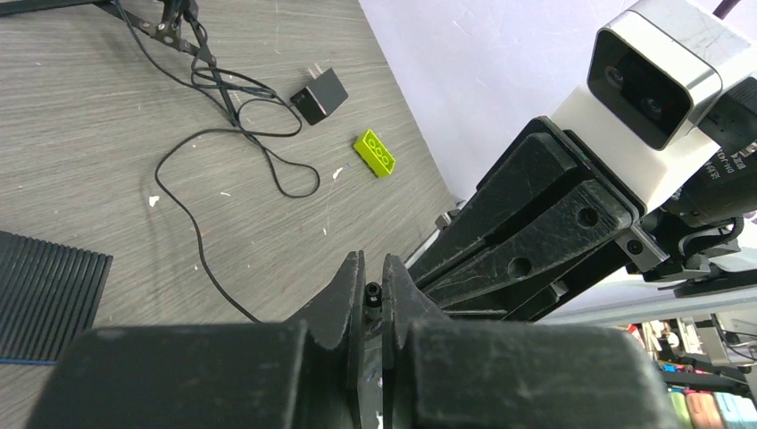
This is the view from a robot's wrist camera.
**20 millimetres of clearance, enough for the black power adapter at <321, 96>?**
no

